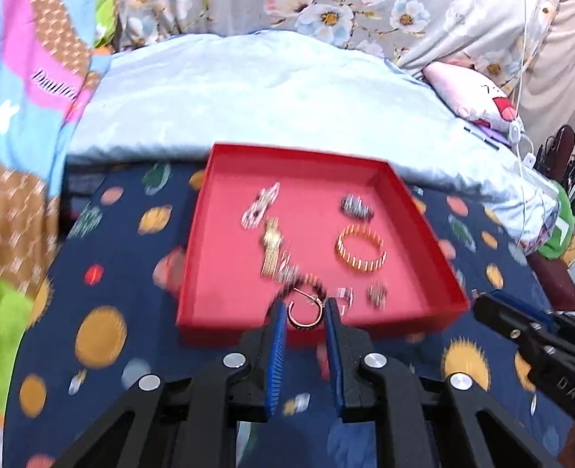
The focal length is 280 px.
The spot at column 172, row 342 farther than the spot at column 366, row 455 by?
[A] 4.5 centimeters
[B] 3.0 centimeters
[A]

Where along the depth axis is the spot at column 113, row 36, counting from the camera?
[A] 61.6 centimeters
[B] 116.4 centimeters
[A]

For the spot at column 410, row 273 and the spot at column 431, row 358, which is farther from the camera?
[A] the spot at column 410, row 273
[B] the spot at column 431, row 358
[A]

